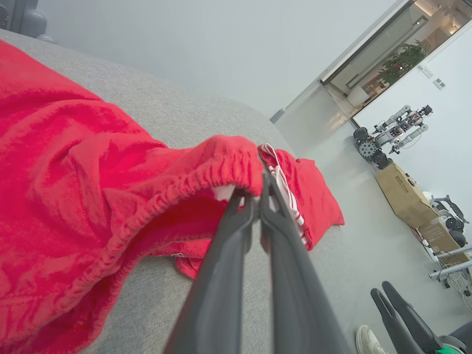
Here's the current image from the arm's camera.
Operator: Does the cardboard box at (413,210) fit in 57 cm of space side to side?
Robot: yep
